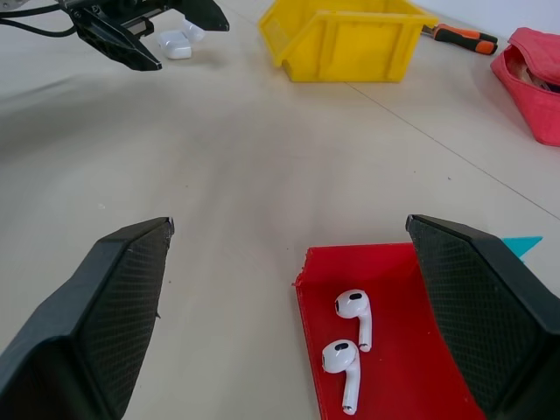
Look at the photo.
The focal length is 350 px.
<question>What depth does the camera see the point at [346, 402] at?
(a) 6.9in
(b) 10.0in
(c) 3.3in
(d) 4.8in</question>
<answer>(a)</answer>
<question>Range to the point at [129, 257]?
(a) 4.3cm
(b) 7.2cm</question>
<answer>(b)</answer>
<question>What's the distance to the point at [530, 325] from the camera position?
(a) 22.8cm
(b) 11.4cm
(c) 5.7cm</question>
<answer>(c)</answer>
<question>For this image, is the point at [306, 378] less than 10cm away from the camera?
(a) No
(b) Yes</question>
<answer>(a)</answer>
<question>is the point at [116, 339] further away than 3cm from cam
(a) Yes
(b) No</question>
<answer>(a)</answer>
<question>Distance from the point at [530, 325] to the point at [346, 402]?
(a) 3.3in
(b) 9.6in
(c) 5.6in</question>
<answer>(c)</answer>
